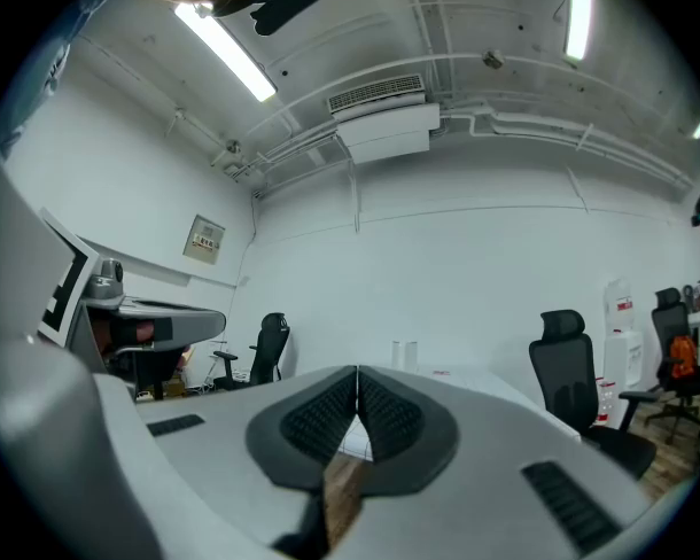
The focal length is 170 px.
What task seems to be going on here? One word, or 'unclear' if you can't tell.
Unclear
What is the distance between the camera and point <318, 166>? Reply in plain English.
From the lens, point <318, 166> is about 6.9 feet away.
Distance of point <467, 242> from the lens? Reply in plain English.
Measured from the camera, point <467, 242> is 4.3 feet away.
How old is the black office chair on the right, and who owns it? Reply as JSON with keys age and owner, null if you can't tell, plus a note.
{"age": null, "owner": null, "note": "can't tell from a photo"}
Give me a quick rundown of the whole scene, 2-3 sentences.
Wide fisheye view of a white-walled office or lab, with a grey gripper with black ridged finger pads filling the foreground. Black mesh office chairs stand around a white table, and a second grey device is visible on the left. Pipes, strip lights and an air-conditioning unit run along the ceiling.
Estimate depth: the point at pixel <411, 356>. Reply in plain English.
From the lens, the point at pixel <411, 356> is about 2.6 feet away.
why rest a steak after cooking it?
Resting lets the juices settle and thicken, so less runs out when you cut it.
